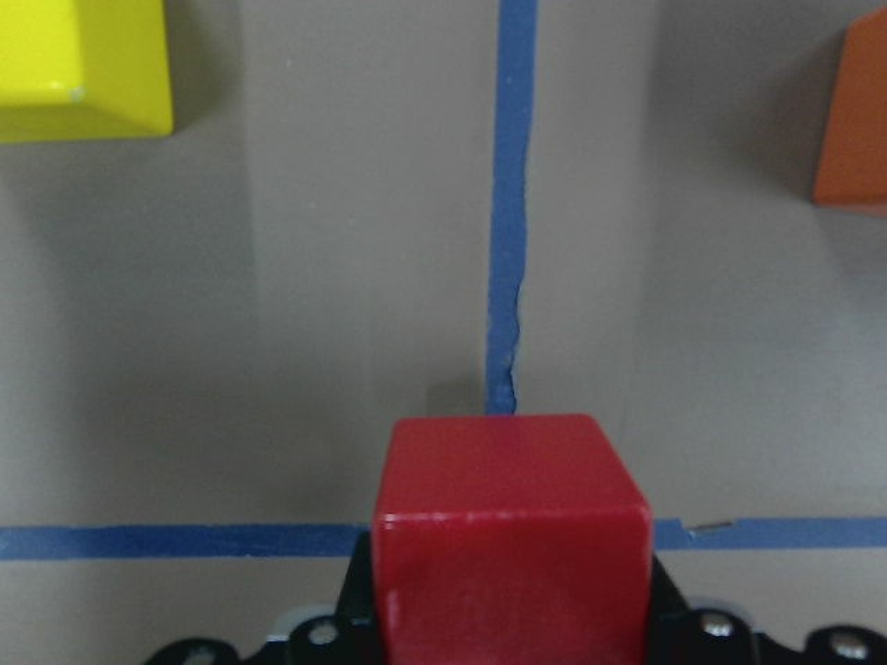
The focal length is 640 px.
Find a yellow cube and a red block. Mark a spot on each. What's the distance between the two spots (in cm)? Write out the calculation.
Yellow cube: at (85, 68), depth ≈ 11.7 cm
Red block: at (513, 534), depth ≈ 11.6 cm
Gap in the image plane ≈ 11.5 cm
Depth gap = 11.7 − 11.6 = 0.1 cm
Distance = √(gap in the image plane² + depth gap²) = √(11.5² + 0.1²) = 11.5 cm
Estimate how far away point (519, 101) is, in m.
0.168
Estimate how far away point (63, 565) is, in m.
0.181
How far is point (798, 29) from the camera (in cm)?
17.0
